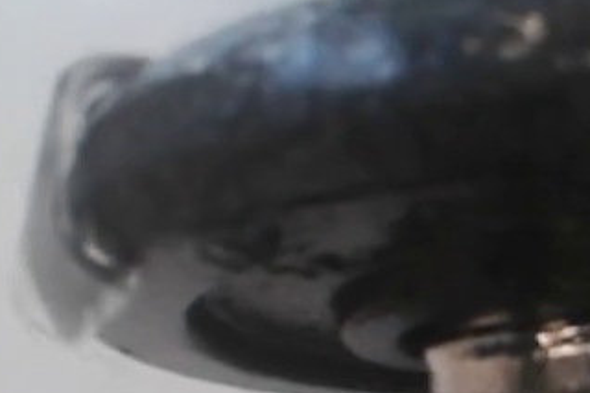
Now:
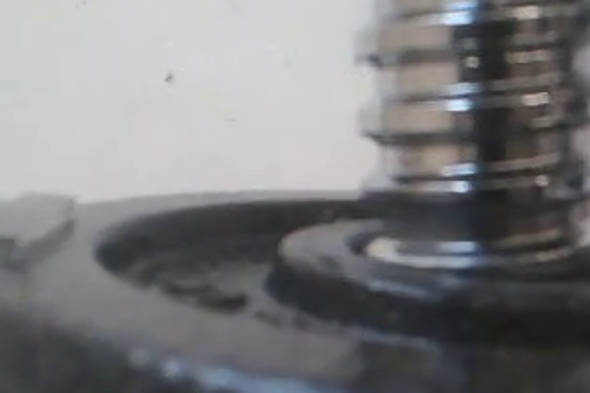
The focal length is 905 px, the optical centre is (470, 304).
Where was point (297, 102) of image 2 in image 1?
out of view
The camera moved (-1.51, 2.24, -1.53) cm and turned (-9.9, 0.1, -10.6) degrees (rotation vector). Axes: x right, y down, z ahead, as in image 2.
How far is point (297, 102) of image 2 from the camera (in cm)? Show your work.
In image 1: out of view, so can't triangulate
Estimated depth: about 16.0 cm
